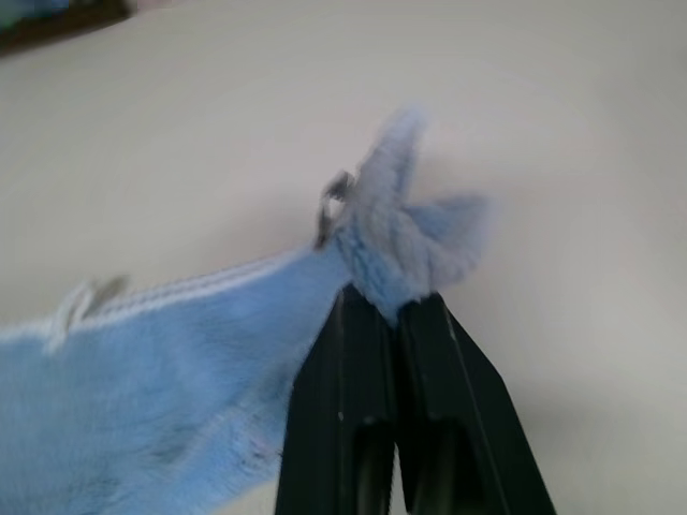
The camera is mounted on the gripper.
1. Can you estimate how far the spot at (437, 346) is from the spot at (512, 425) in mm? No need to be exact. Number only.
15
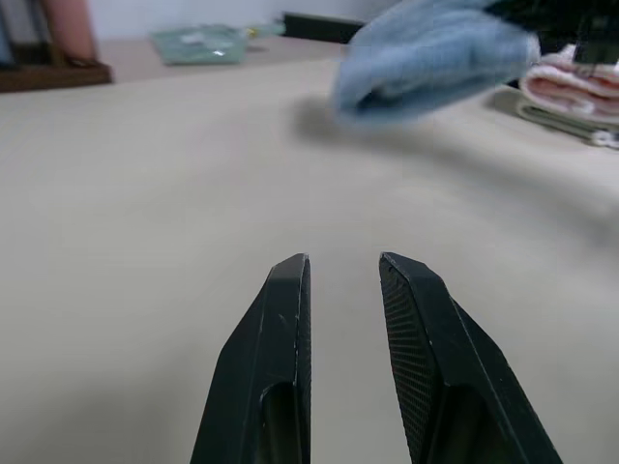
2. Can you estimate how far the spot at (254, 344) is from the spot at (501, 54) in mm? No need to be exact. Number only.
277
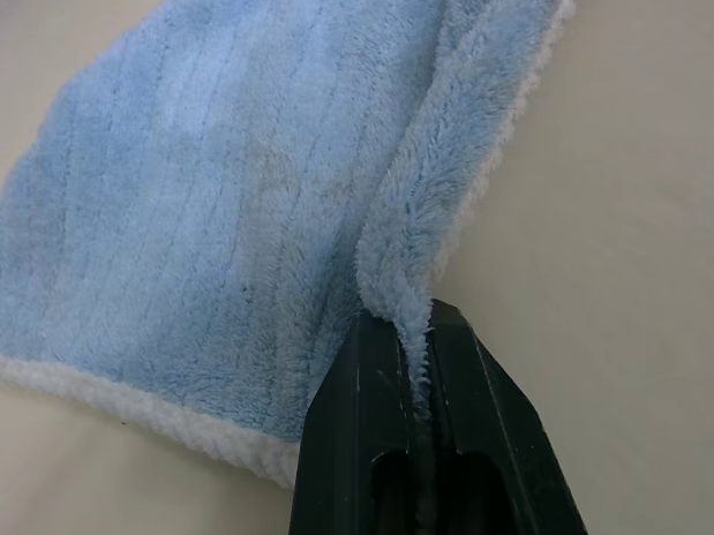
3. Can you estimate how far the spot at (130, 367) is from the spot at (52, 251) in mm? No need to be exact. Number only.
59
